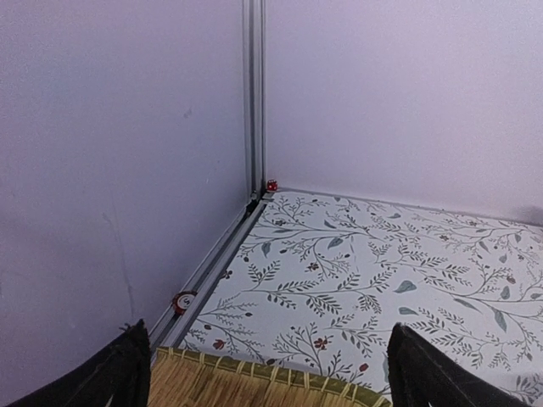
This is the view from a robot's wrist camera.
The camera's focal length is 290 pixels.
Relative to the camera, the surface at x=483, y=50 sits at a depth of 13.7 in.
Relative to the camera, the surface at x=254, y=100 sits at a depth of 19.5 in.
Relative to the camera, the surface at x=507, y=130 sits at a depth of 15.3 in.
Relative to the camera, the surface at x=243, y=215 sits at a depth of 20.9 in.
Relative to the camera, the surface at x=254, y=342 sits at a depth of 9.9 in.
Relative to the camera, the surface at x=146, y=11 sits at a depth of 8.6 in.
